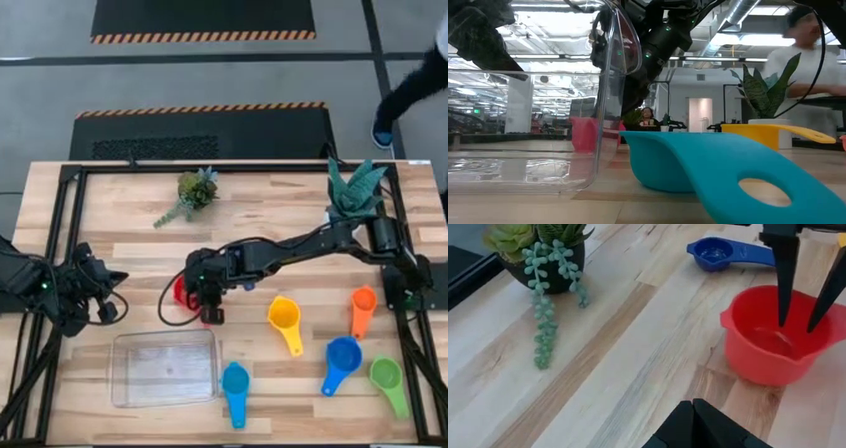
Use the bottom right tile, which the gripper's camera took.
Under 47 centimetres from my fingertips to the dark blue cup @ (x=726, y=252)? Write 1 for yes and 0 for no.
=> 1
